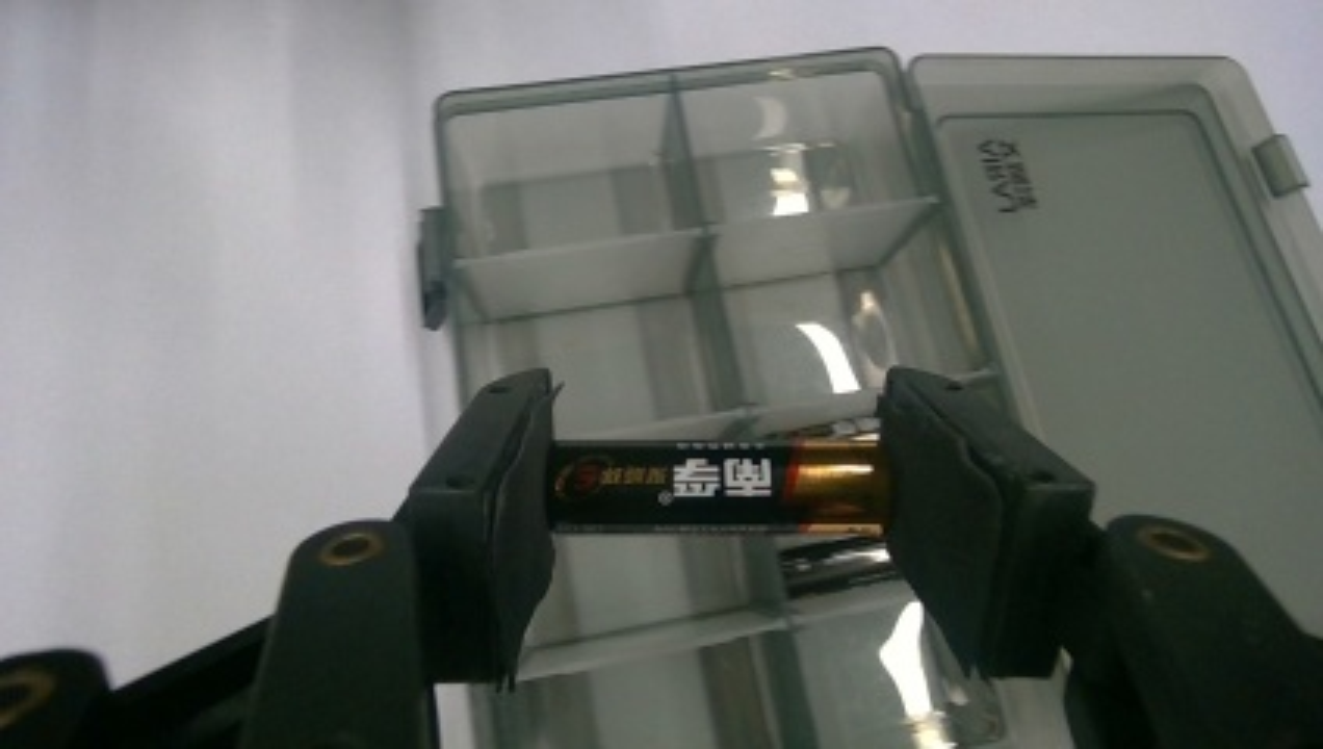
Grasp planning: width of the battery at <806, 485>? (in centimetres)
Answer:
About 1.1 cm across.
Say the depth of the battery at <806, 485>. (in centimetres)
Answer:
About 8.4 cm from the camera.
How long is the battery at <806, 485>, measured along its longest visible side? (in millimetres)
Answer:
I'd guess 42 mm.
